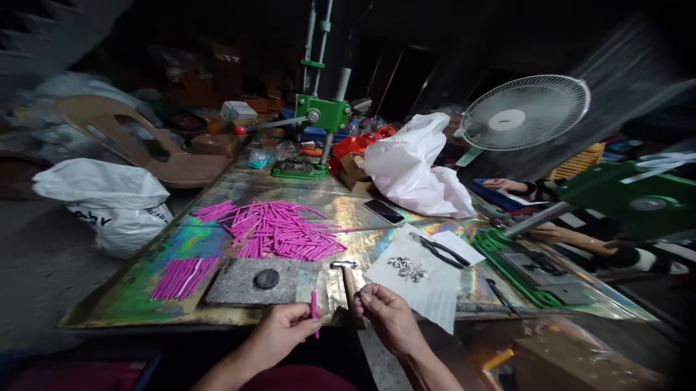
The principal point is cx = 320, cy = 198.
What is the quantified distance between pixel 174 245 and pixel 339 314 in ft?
1.453

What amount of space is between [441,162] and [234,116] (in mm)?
2368

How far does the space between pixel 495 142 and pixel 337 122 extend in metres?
1.064

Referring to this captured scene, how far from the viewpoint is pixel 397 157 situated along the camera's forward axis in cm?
53.7

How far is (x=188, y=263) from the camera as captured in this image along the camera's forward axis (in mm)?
384

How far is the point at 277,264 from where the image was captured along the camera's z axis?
35.3 cm

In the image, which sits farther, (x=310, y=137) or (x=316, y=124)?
(x=310, y=137)

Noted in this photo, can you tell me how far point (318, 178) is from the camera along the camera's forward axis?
2.619ft

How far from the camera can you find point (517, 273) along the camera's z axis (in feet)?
1.470

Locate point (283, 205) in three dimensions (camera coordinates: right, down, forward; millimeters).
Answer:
(-132, 35, 602)

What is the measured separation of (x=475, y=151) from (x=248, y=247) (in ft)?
5.200

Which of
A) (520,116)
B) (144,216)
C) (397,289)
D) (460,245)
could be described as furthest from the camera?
(520,116)

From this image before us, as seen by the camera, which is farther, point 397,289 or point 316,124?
point 316,124

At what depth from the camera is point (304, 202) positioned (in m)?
0.638

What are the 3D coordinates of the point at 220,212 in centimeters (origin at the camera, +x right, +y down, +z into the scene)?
(-31.7, 6.1, 53.5)

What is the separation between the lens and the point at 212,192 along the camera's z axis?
24.35 inches

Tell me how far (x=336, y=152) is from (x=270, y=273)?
662 mm

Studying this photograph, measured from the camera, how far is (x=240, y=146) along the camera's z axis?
1268 millimetres

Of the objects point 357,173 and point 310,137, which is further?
point 310,137

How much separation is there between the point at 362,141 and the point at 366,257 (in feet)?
2.047

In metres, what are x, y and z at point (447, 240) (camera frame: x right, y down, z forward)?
(0.406, 0.185, 0.542)

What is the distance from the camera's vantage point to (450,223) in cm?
63.3

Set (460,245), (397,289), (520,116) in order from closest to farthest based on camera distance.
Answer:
(397,289) < (460,245) < (520,116)
